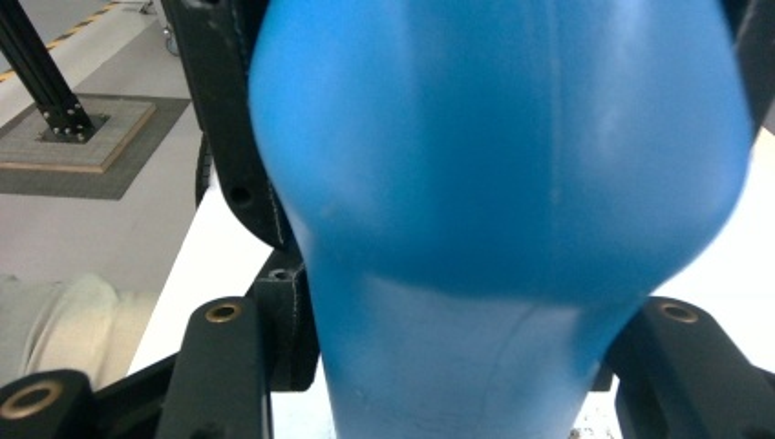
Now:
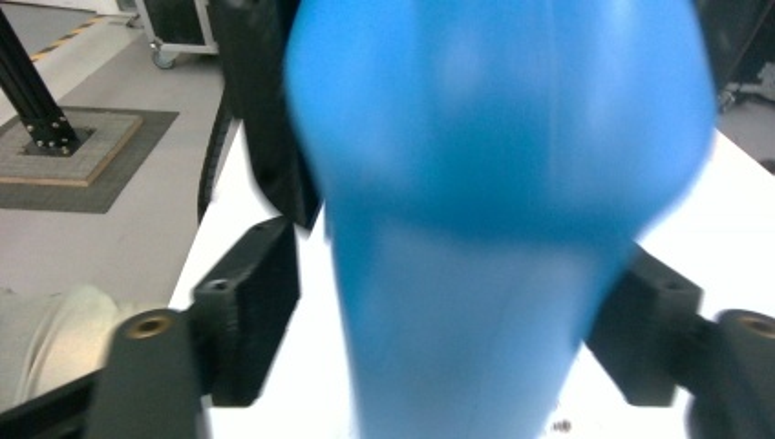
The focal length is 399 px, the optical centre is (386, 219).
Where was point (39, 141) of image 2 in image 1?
[55, 128]
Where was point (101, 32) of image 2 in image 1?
[116, 18]
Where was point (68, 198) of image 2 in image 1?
[83, 184]
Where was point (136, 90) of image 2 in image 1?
[149, 77]
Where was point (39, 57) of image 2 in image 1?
[55, 44]
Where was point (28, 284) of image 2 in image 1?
[45, 269]
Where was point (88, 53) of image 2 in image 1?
[103, 40]
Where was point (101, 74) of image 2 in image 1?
[115, 60]
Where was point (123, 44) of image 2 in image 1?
[137, 31]
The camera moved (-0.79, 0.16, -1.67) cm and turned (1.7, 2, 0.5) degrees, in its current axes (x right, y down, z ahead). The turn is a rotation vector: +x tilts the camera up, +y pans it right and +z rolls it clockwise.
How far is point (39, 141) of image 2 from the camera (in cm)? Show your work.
In image 1: (55, 128)
Lens distortion: small
Corrected for the turn = (55, 128) rotated by (-1.7, -2, -0.5) degrees = (32, 141)
Shift in x = 32 - 39 = -7 px, too small to triangulate
Estimated depth ≈ 134.6 cm
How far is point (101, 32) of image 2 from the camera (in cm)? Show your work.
In image 1: (116, 18)
Lens distortion: small
Corrected for the turn = (116, 18) rotated by (-1.7, -2, -0.5) degrees = (98, 30)
Shift in x = 98 - 101 = -3 px, too small to triangulate
Estimated depth ≈ 219.4 cm
